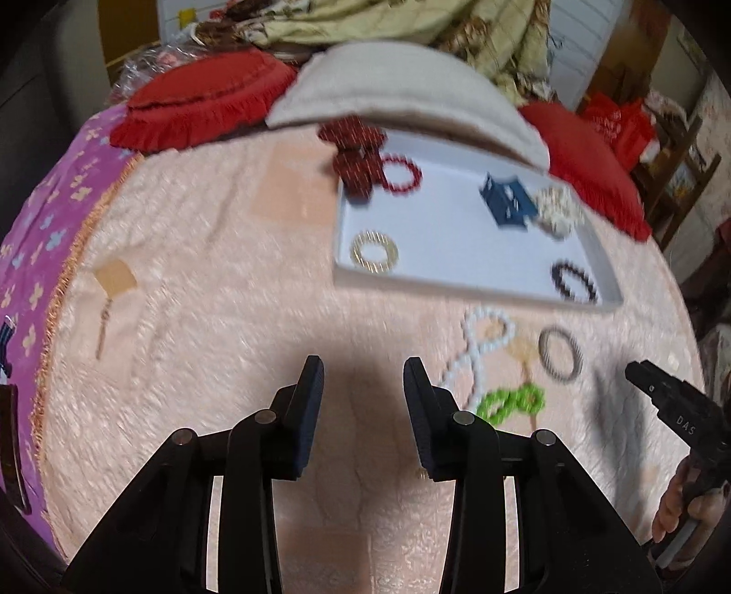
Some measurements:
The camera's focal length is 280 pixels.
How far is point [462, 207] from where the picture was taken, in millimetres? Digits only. 292
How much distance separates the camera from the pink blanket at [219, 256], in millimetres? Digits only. 225
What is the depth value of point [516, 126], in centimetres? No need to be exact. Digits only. 31
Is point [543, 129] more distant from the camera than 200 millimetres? Yes.
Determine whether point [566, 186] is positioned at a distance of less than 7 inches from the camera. No.
